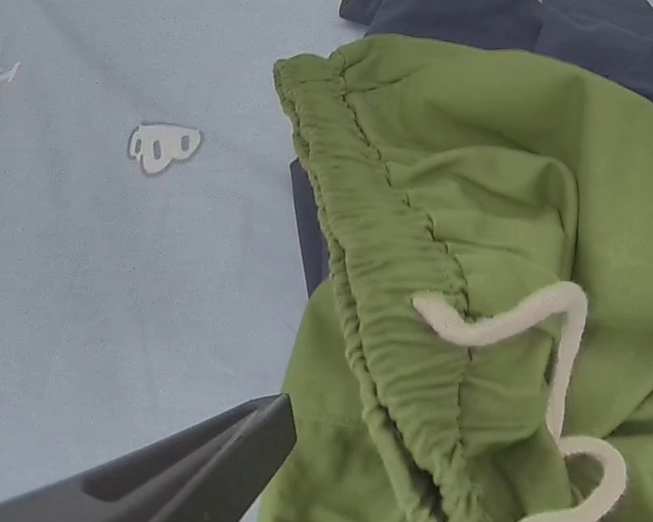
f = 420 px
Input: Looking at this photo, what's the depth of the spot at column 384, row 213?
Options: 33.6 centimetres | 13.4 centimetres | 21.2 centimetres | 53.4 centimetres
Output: 13.4 centimetres
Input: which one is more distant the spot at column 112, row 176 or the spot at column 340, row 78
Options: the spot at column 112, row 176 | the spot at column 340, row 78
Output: the spot at column 112, row 176
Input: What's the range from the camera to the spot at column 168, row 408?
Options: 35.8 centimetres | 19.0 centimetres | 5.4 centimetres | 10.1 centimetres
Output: 19.0 centimetres
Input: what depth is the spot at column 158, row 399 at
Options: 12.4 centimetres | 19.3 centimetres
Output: 19.3 centimetres
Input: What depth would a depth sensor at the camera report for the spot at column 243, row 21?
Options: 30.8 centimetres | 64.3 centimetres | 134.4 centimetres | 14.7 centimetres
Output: 30.8 centimetres
